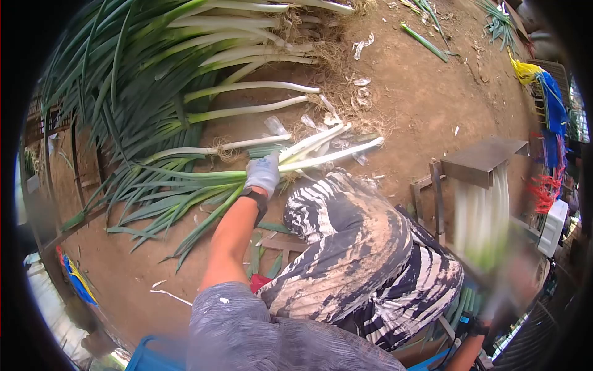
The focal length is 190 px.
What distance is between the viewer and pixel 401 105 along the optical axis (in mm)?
536

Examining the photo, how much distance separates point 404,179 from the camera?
0.59 meters

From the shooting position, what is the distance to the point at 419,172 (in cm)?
58.5

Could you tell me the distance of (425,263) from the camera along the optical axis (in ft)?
0.92

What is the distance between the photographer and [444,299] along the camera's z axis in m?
0.21

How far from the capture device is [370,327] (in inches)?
11.16

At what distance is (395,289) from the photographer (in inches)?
11.48

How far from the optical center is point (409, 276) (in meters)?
0.29

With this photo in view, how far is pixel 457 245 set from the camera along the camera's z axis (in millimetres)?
409

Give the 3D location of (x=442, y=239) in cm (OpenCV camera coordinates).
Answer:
(40.4, 14.0, 44.2)
